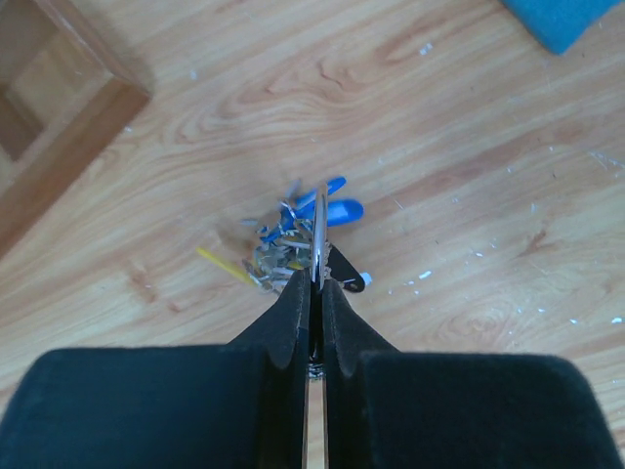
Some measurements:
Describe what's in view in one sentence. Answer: A dark gripper is over a small jumbled pile of metal and colored pieces that look like keys, on a wood-grain surface with part of a wooden box and a teal item at the edges.
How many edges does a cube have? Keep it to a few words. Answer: Twelve edges.
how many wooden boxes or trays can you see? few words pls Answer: Just one.
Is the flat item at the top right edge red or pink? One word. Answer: Teal.
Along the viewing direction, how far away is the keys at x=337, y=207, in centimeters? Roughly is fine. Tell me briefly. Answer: Somewhere near 25 centimetres.
